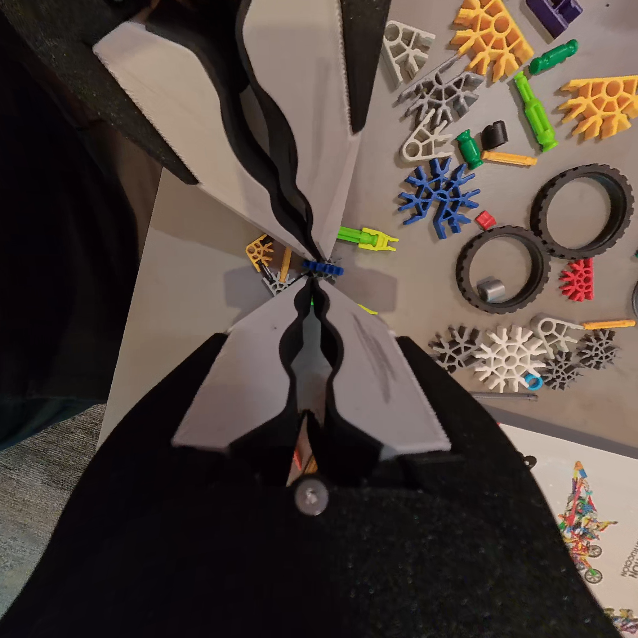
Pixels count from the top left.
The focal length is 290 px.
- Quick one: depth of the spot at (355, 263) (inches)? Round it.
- 6 inches
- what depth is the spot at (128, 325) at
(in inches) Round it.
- 6 inches
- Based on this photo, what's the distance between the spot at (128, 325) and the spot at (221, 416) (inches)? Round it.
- 5 inches
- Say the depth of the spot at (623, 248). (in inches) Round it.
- 6 inches
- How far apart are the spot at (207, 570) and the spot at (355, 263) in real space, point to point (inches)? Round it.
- 5 inches
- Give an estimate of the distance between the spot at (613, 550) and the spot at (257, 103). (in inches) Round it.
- 13 inches
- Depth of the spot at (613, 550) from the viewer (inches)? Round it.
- 7 inches
